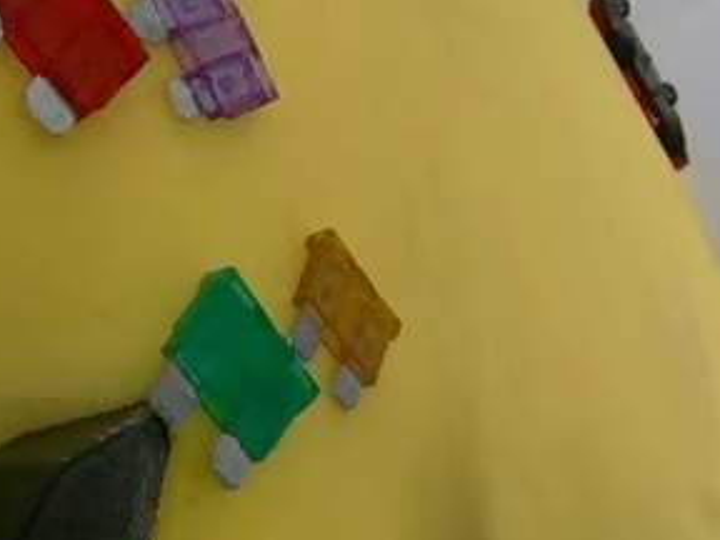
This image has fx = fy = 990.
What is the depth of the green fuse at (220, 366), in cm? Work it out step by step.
Actual size ≈ 1.8 cm
Opposite edges: (178, 321), (281, 433)
Apparent size = √((281 - 178)² + (433 - 321)²) = 152 px
Depth = focal length × actual size / apparent size = 990 × 1.8 / 152 = 11.7 cm
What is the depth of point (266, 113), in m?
0.143
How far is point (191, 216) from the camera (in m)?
0.119
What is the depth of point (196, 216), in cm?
12.0
